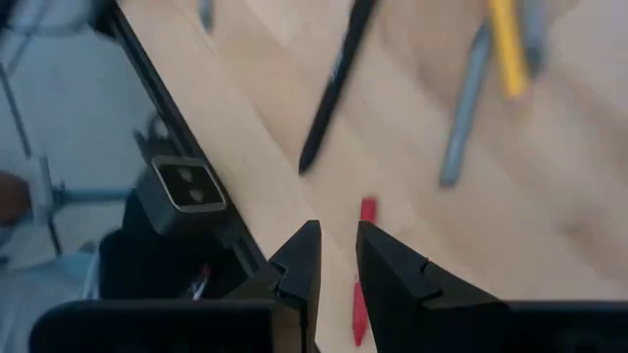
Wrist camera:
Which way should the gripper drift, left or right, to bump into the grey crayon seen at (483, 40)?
Right
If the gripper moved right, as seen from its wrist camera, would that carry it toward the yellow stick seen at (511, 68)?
Yes
